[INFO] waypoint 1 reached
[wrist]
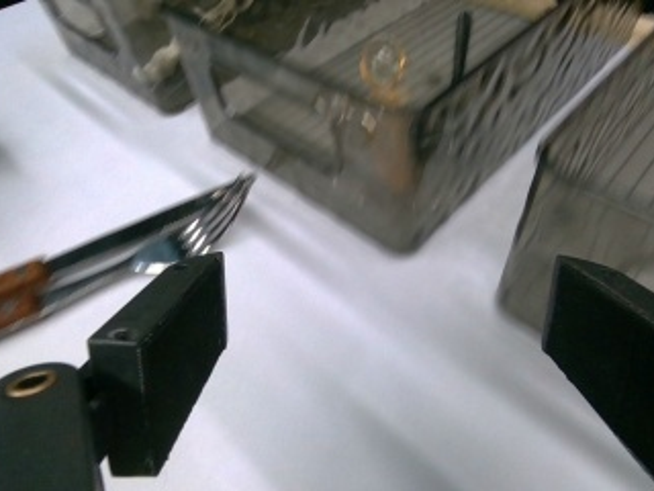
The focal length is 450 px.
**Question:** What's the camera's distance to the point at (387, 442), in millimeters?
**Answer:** 150 millimetres.

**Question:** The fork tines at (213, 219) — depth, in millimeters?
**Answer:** 223 millimetres.

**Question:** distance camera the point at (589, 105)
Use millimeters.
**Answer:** 138 millimetres.

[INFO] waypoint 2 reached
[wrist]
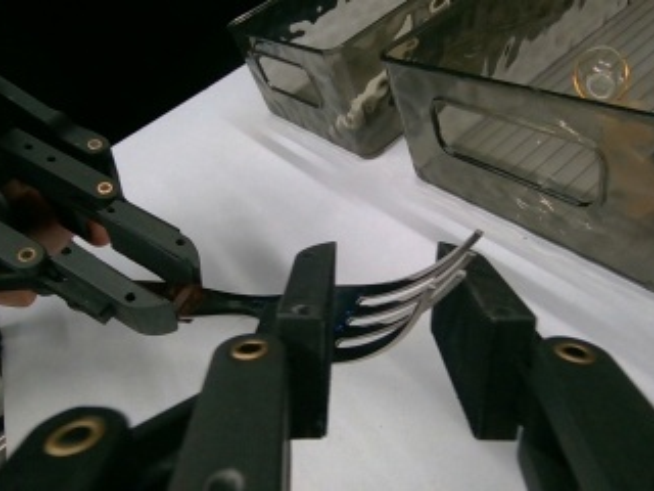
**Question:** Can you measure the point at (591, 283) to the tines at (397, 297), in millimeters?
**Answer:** 131 millimetres.

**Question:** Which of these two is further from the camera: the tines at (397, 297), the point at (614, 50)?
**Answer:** The point at (614, 50).

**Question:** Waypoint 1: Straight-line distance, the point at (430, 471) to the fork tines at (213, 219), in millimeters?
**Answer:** 148 millimetres.

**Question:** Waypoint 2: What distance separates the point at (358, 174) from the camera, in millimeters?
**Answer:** 289 millimetres.

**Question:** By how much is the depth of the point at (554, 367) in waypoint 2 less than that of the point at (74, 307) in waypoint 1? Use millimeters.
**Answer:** 136 millimetres.

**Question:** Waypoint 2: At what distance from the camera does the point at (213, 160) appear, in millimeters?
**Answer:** 377 millimetres.

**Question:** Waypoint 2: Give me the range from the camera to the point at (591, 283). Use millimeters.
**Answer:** 178 millimetres.

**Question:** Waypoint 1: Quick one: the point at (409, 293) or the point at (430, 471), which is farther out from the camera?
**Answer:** The point at (409, 293).

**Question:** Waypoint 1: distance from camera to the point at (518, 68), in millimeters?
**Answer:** 178 millimetres.

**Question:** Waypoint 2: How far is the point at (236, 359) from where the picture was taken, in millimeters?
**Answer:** 66 millimetres.

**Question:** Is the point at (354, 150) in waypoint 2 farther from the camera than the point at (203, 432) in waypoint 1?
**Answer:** Yes.

